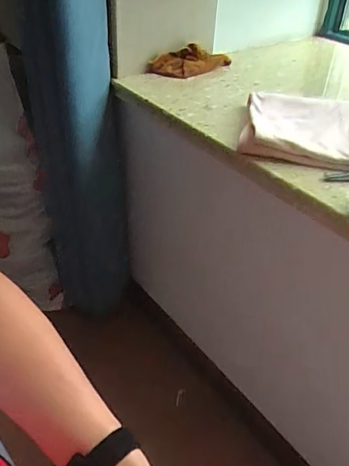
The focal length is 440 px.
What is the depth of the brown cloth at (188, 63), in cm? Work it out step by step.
Edges: (146, 71), (230, 59)
Physical size ≈ 20.2 cm
Apparent size = sqrt((230 - 146)^2 + (71 - 59)^2) = 85 px
Distance = focal length * physical size / apparent size = 440 * 20.2 / 85 = 104.6 cm
